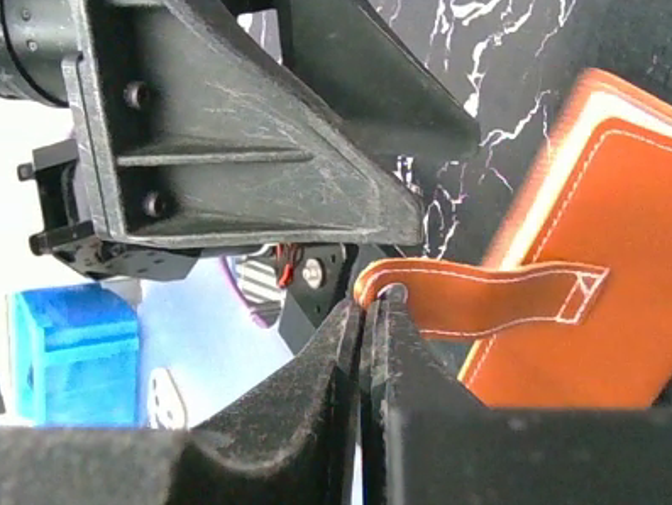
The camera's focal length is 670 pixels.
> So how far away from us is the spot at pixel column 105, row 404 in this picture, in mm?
823 millimeters
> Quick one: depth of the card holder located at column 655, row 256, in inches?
7.2 inches
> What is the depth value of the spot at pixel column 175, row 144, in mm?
179 millimeters
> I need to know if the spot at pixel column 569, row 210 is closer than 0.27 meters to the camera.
Yes
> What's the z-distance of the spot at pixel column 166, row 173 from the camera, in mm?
187 millimeters
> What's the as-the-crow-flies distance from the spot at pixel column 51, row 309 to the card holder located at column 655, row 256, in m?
0.733 meters
